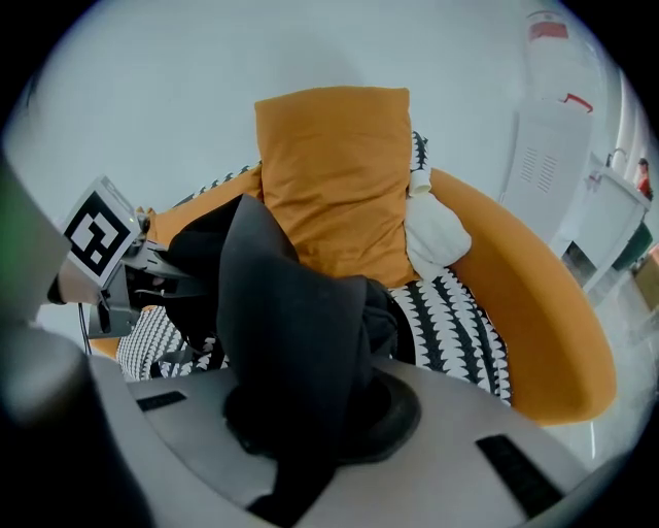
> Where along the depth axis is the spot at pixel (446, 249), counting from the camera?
26.5 centimeters
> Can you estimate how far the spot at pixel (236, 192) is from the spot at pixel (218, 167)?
21.7 centimeters
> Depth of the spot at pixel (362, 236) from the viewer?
29.1 centimeters
